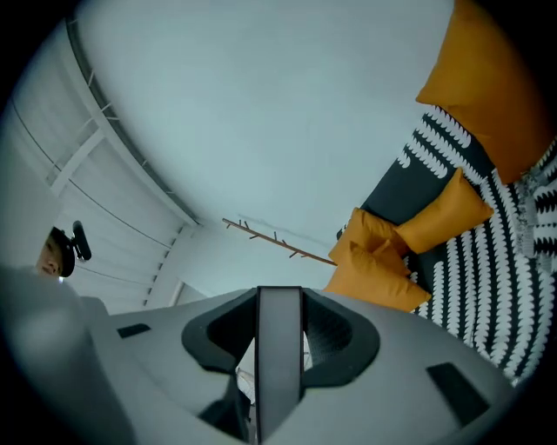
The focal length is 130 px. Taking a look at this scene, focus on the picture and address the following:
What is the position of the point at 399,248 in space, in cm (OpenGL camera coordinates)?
(56.1, -11.8, -49.1)

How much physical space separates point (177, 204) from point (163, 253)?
0.841 metres

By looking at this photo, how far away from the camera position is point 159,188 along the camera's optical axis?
1361mm

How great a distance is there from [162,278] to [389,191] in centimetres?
299.4

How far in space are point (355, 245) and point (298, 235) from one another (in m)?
0.696

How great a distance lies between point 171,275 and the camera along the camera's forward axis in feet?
6.247

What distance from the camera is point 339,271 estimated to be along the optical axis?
51.3cm

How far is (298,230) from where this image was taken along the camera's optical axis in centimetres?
110.7

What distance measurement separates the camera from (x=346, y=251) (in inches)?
19.70

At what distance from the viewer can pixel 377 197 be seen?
53.3cm

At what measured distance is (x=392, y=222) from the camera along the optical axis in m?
0.524

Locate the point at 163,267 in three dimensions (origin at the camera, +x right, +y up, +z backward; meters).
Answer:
(-1.957, -0.740, -1.713)

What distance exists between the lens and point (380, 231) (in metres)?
0.529
